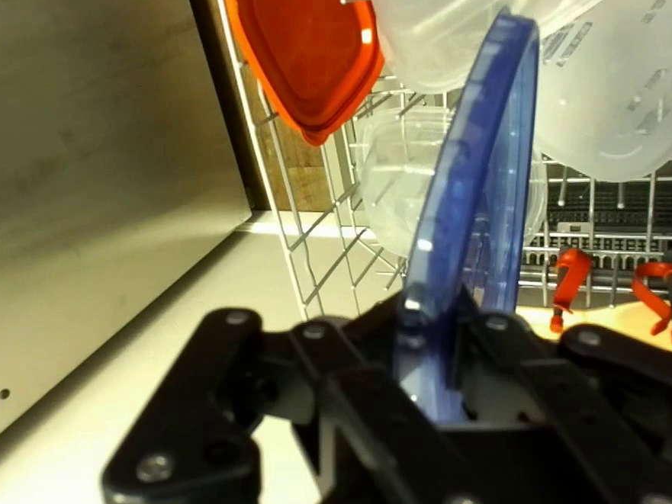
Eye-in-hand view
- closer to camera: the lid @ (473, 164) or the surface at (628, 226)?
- The lid @ (473, 164).
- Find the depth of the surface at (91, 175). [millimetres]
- About 892 mm.
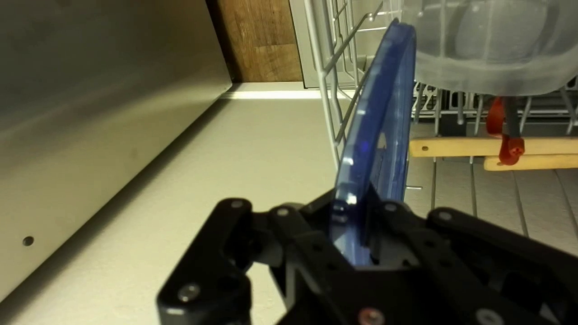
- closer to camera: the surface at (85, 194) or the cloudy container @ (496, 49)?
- The cloudy container @ (496, 49).
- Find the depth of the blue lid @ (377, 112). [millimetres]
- About 148 mm.
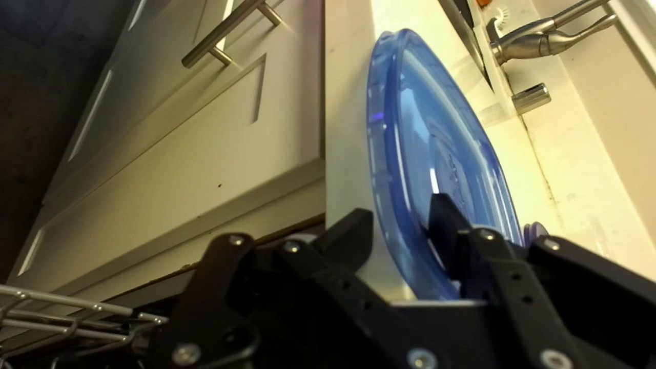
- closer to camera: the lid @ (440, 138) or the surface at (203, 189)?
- The lid @ (440, 138).
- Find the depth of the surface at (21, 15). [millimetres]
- About 949 mm.
